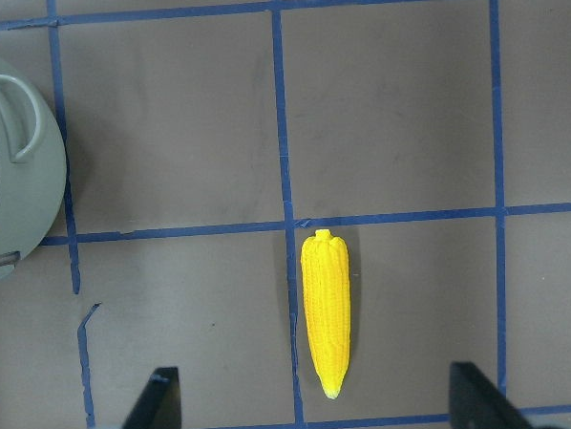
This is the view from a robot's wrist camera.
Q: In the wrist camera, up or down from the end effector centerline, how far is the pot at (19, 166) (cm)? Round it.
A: up by 8 cm
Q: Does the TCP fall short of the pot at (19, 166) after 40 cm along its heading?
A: no
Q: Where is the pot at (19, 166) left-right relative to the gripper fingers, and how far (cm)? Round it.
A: left by 24 cm
